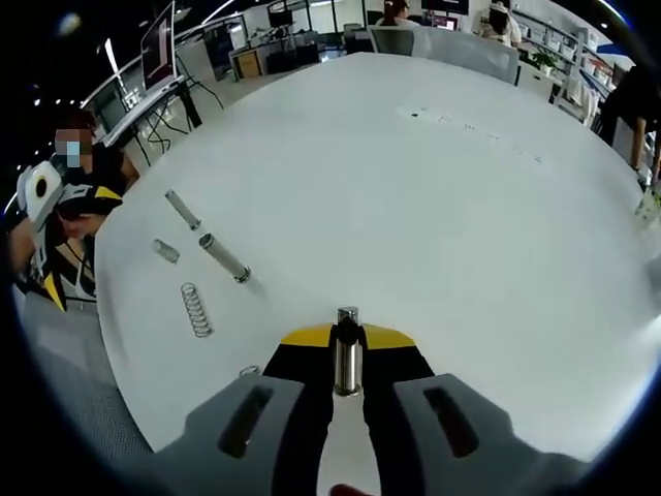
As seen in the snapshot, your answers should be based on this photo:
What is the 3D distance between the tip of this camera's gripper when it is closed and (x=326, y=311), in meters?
0.03

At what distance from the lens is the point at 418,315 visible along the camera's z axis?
0.461 ft

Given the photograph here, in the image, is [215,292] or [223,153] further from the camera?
[223,153]

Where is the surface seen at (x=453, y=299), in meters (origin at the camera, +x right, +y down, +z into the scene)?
(0.086, 0.046, 0.143)

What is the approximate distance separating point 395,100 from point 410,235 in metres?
0.34

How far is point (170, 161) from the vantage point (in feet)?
1.19

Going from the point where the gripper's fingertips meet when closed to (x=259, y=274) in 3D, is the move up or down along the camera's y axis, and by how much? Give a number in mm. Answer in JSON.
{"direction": "up", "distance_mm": 31}

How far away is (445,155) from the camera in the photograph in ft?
0.81

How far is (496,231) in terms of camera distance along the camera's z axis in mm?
170

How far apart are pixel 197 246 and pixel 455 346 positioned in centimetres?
25.8

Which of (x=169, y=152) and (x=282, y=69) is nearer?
(x=169, y=152)

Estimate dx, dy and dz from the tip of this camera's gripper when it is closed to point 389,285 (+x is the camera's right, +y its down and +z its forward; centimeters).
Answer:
(3.4, -2.6, 3.2)

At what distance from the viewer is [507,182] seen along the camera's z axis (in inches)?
8.17

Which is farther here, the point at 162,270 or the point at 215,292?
the point at 162,270

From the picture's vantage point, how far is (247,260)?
7.29 inches

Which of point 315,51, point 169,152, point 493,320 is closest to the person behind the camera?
point 493,320

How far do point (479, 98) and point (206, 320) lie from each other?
0.69 m

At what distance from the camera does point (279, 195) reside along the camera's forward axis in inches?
9.11

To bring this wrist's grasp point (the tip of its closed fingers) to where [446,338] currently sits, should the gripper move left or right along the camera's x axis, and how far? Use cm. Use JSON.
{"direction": "right", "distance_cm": 7.0}

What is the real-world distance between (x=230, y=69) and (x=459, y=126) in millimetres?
5296

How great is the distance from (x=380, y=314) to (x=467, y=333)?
2.62 inches

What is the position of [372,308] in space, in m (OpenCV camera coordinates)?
(0.024, 0.050, 0.149)

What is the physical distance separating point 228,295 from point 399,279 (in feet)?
0.46

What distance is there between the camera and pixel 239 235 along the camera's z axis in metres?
0.20

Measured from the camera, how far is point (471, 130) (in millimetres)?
284

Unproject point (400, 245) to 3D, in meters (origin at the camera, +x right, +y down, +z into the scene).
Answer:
(0.050, 0.006, 0.176)

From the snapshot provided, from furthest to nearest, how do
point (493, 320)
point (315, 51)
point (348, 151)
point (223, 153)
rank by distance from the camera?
point (315, 51) > point (223, 153) > point (348, 151) > point (493, 320)
